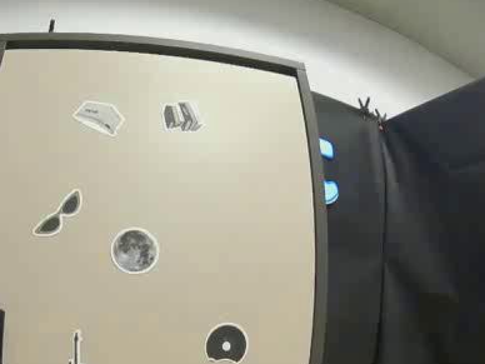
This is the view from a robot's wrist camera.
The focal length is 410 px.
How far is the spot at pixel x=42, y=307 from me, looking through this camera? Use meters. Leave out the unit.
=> 0.326
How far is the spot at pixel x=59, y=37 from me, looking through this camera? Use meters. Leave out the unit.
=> 0.447
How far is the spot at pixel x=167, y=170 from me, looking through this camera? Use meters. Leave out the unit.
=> 0.424
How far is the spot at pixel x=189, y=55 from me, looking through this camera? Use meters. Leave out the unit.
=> 0.502
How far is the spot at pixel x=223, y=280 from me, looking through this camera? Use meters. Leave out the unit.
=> 0.402
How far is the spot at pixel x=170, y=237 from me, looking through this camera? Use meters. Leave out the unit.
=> 0.398
